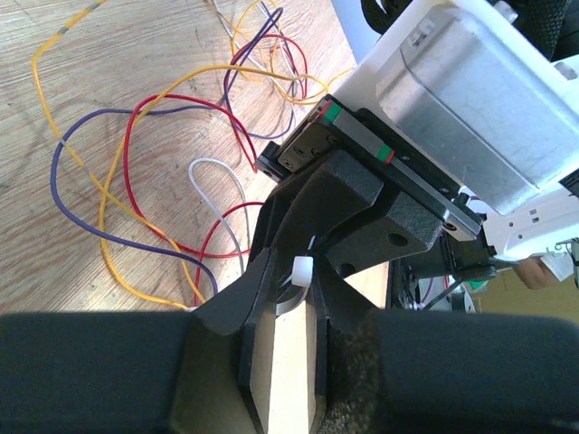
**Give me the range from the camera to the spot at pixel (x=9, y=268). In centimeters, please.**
Looks like 12.6 centimeters.

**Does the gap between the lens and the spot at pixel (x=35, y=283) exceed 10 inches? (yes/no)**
no

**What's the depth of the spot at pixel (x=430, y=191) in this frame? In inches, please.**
That's 5.2 inches.

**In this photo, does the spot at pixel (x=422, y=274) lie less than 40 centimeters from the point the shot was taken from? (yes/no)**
no

